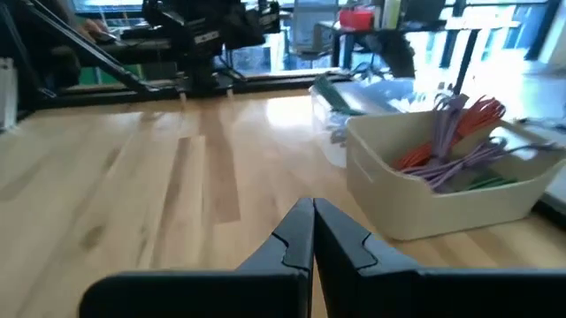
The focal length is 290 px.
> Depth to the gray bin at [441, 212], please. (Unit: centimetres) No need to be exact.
27 centimetres
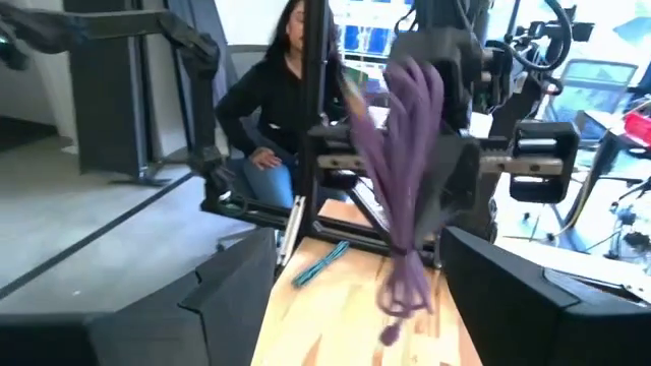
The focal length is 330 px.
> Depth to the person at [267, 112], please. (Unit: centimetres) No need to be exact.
145 centimetres
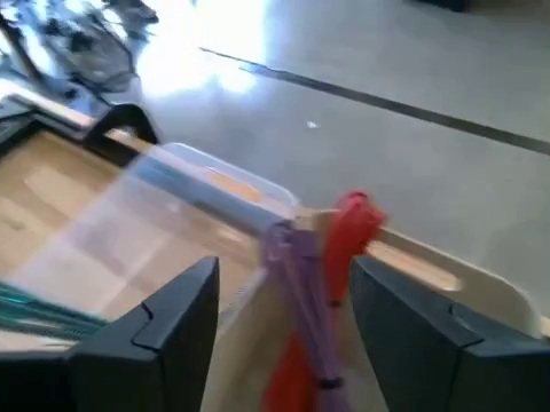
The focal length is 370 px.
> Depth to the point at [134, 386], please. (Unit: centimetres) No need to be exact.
5 centimetres
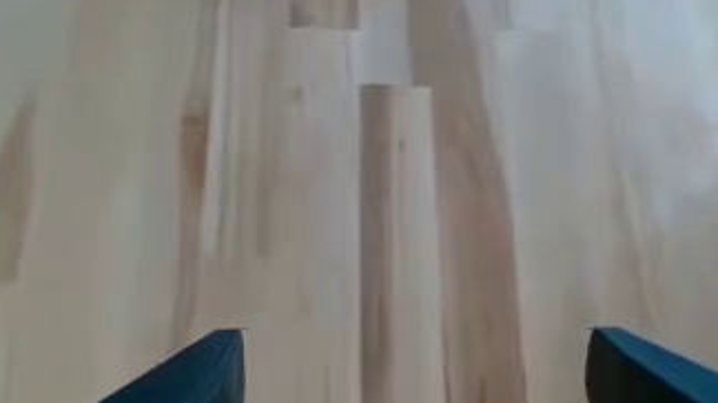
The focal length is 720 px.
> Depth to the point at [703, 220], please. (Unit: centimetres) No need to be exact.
43 centimetres
